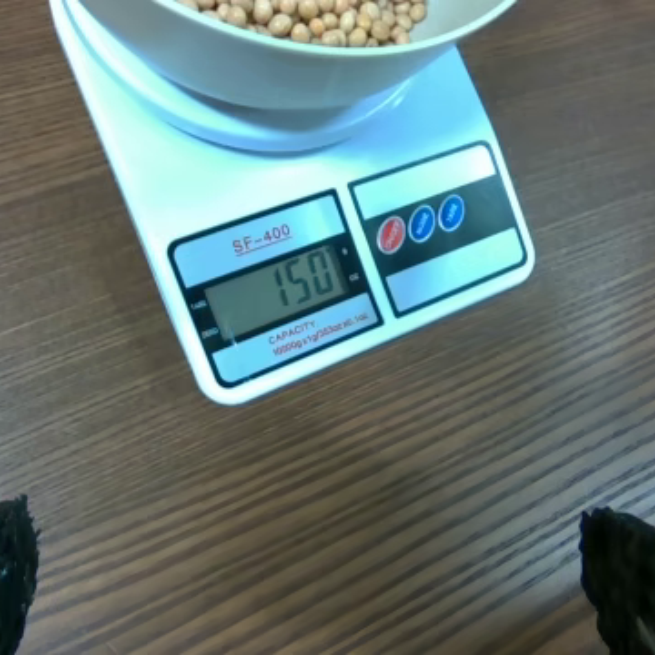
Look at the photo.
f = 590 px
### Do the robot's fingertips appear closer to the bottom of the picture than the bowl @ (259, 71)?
yes

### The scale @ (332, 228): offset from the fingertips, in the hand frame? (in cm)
0.3 centimetres right; 0.8 centimetres up; 14.7 centimetres forward

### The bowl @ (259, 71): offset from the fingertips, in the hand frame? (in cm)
1.6 centimetres left; 6.5 centimetres up; 9.6 centimetres forward

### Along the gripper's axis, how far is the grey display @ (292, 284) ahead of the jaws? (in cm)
13.3 centimetres

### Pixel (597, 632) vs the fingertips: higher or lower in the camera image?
lower

